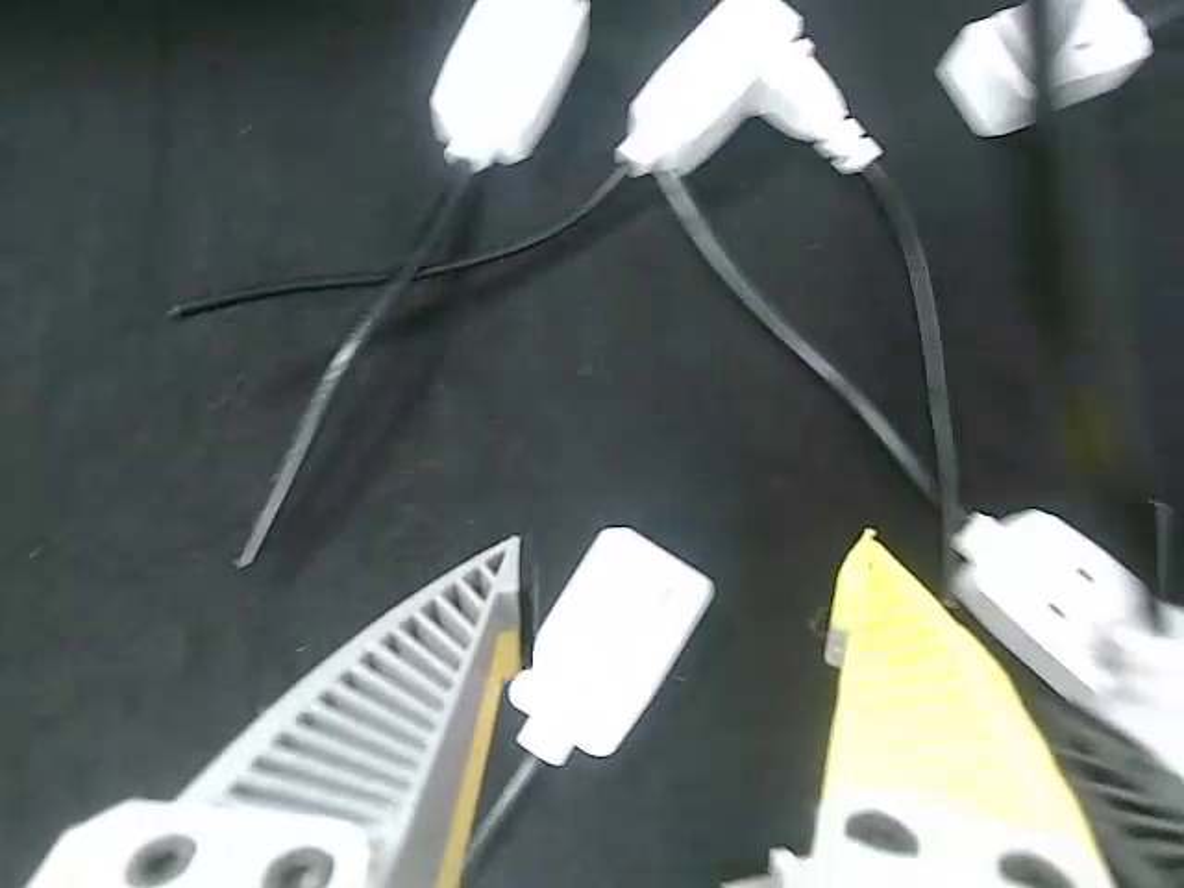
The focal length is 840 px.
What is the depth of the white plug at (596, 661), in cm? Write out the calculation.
Physical span ~ 5.9 cm
Opposite edges: (538, 757), (665, 550)
Apparent span = sqrt((665 - 538)**2 + (757 - 550)**2) = 243 px
Distance from the camera = focal length * physical span / apparent span = 840 * 5.9 / 243 = 20.4 cm
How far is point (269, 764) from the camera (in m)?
0.08
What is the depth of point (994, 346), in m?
0.24
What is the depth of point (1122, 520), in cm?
23.0
